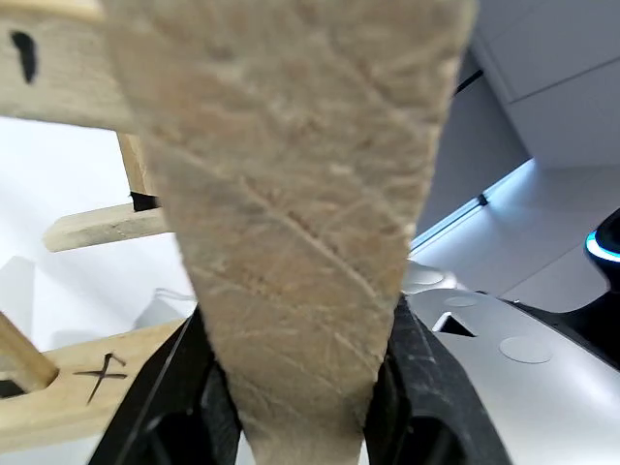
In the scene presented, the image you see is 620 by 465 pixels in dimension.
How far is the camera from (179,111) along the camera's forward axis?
0.121 ft

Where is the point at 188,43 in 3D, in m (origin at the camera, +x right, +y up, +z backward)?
(-0.014, 0.024, -0.033)

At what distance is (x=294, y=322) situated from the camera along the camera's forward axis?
53 mm

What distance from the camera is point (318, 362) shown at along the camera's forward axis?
0.186ft

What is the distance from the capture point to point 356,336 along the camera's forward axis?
0.054 meters

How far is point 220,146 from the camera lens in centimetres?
4.0

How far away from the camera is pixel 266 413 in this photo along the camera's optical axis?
6.4 centimetres

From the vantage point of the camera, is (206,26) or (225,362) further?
(225,362)

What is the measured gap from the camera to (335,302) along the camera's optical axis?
2.04 inches

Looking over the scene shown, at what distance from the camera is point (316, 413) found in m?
0.063

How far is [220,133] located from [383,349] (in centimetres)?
4.6

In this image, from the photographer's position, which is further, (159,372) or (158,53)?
(159,372)

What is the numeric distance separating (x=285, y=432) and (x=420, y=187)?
0.196 ft

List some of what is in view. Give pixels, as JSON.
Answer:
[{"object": "crossbar", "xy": [108, 224]}]

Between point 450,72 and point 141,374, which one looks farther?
point 141,374

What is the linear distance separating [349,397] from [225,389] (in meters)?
0.026

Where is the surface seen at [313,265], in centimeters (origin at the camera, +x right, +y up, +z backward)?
(0.0, -0.2, -5.0)

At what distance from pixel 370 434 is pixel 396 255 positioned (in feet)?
0.135
